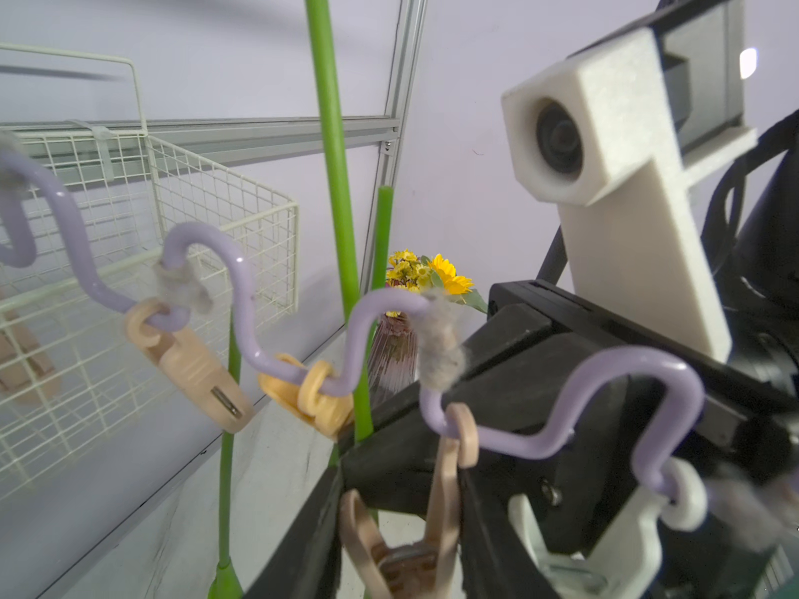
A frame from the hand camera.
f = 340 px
Before approaching the beige clothespin near (443, 467), the arm must first move 9 mm right and 15 mm up.
To be in line with the peach clothespin near (443, 497), the fingertips should slide 9 mm right.
